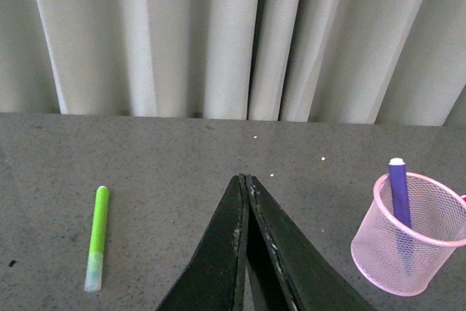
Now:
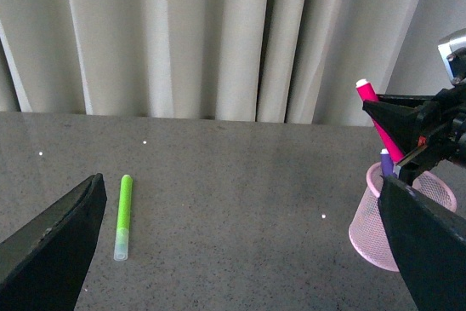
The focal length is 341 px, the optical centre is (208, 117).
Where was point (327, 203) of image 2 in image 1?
[327, 214]
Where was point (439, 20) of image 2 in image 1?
[447, 9]
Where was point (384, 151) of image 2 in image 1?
[394, 161]
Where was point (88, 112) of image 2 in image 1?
[63, 111]
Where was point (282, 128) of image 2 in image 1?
[276, 127]
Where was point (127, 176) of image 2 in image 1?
[102, 188]
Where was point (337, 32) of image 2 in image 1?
[336, 23]
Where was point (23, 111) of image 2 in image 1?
out of view
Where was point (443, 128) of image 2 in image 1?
moved
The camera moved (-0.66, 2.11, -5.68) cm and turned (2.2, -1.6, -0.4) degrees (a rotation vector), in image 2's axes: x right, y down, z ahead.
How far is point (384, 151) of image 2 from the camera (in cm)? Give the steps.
Same point in image 1: (394, 161)
Lens distortion: small
Without the rotation = (394, 161) rotated by (-2.2, 1.6, 0.4) degrees = (407, 177)
Shift in y = 177 - 151 = 26 px
Pixels from centre = 177 - 117 = 60 px
Depth = (focal length * move down - pixels from centre * move ahead) / shift = (341 * 2.11 - 60 * (-5.68)) / 26 = (719.51 - (-340.8)) / 26 = 1060.31 / 26 = 40.8 cm
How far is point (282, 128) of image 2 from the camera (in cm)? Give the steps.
Same point in image 1: (276, 127)
Lens distortion: small
Without the rotation = (276, 127) rotated by (-2.2, 1.6, 0.4) degrees = (286, 141)
Shift in y = 141 - 128 = 13 px
Pixels from centre = 141 - 117 = 24 px
Depth = (focal length * move down - pixels from centre * move ahead) / shift = (341 * 2.11 - 24 * (-5.68)) / 13 = (719.51 - (-136.32)) / 13 = 855.83 / 13 = 65.8 cm
